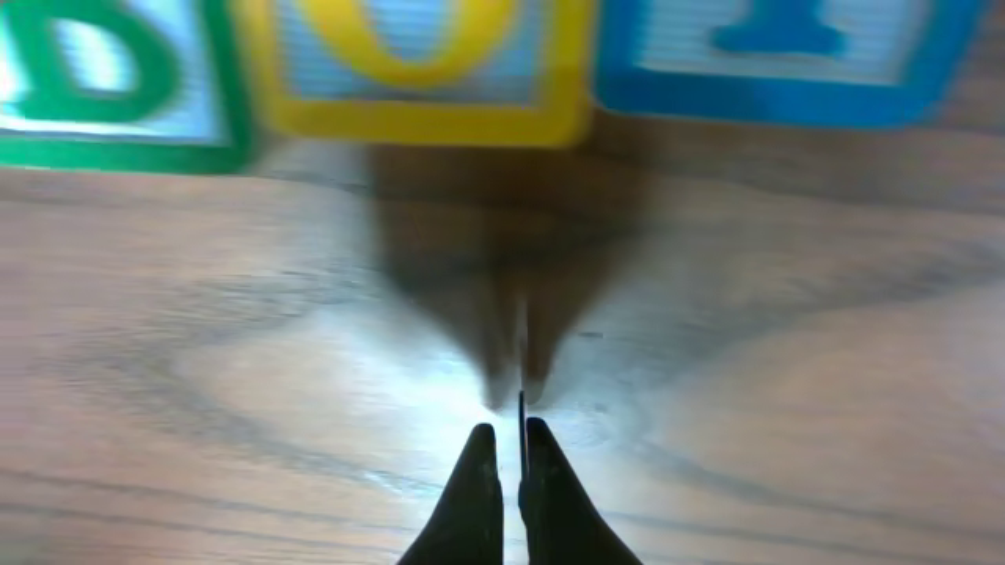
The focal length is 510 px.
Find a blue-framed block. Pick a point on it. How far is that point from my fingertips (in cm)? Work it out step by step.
Where the fingertips would meet: pixel (496, 467), depth ≈ 9.5 cm
Blue-framed block: pixel (785, 55), depth ≈ 4.2 cm
Forward = object depth - fingertip depth = 4.2 - 9.5 = -5.3 cm
Right of the fingertips ≈ 2.4 cm
Down from the fingertips ≈ -5.4 cm
Straight-line distance = √(forward² + right² + down²) = √((-5.3)² + 2.4² + (-5.4)²) = 7.9 cm
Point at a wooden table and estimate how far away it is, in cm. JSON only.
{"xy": [817, 361], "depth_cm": 9.6}
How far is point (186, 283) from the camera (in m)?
0.094
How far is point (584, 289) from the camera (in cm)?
9.0
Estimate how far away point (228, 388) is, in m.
0.107
